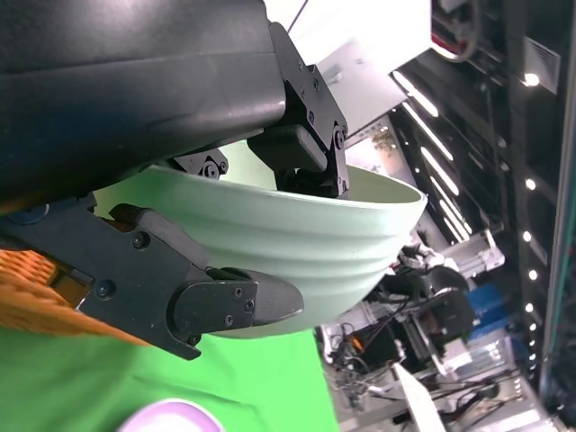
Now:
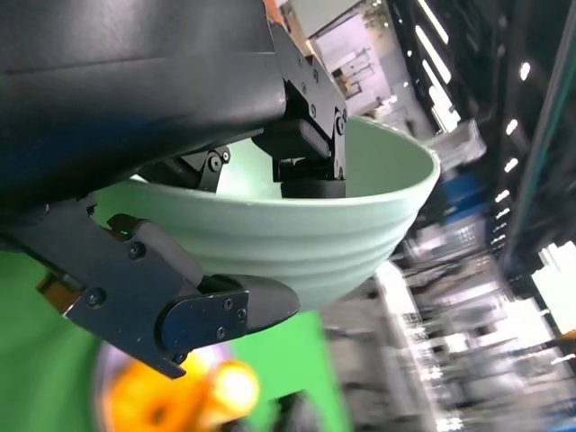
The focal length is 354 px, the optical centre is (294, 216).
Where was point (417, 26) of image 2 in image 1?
[422, 147]
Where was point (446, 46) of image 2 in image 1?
[452, 164]
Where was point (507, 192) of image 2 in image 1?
[531, 306]
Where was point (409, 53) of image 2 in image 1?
[417, 170]
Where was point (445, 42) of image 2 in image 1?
[451, 161]
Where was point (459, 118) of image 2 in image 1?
[471, 230]
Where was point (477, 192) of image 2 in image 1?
[500, 304]
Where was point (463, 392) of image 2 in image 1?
out of view
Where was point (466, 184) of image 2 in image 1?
[488, 296]
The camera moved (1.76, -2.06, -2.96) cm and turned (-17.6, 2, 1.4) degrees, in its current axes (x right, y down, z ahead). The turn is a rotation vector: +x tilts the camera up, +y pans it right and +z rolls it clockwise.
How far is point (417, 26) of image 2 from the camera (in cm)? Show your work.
In image 1: (422, 147)
Lens distortion: small
Without the rotation = (422, 147) rotated by (17.6, -2, -1.4) degrees = (419, 21)
Disparity in y = 21 − 26 = -5 px, too small to triangulate
Depth ≈ 564.8 cm
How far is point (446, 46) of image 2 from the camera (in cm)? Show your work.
In image 1: (452, 164)
Lens distortion: small
Without the rotation = (452, 164) rotated by (17.6, -2, -1.4) degrees = (450, 41)
Disparity in y = 41 − 46 = -5 px, too small to triangulate
Depth ≈ 556.2 cm
